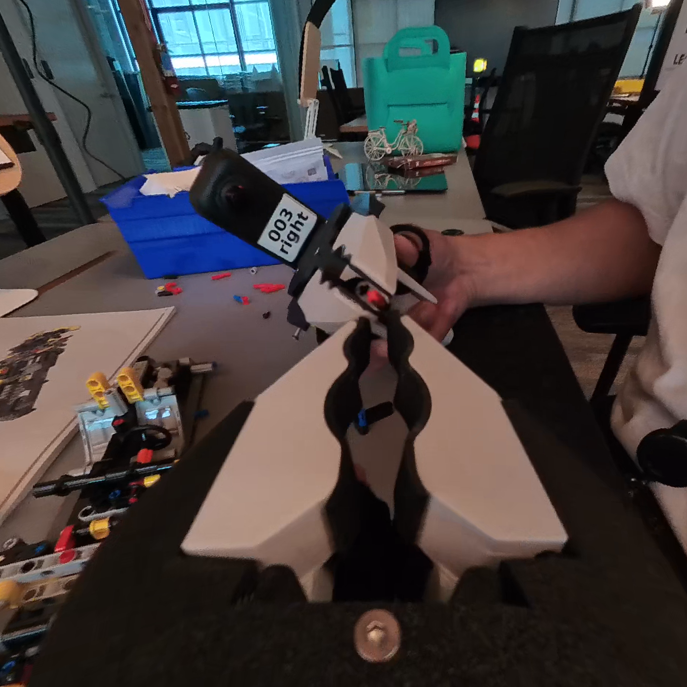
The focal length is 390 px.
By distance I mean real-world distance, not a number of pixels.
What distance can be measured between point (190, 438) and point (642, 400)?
0.332 metres

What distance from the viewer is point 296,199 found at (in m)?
0.280

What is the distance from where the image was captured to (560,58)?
106.0 centimetres

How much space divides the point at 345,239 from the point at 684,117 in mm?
284

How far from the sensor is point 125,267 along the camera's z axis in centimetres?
59.3

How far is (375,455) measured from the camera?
246 millimetres

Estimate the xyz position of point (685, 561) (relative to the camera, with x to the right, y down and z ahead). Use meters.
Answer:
(0.190, 0.121, 0.186)

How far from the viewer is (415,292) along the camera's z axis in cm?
20.3

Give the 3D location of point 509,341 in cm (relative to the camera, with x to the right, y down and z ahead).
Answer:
(13.8, -0.1, 30.3)

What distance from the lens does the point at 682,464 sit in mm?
177

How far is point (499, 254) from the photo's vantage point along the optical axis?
0.344 m

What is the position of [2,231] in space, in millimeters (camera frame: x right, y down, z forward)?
(-2692, -881, 3482)

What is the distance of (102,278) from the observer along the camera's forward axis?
562 millimetres

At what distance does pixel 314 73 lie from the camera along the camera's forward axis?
4.952ft

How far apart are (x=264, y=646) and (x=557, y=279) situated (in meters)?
0.377

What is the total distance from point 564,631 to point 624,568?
18 millimetres

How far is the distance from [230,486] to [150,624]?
2.4cm
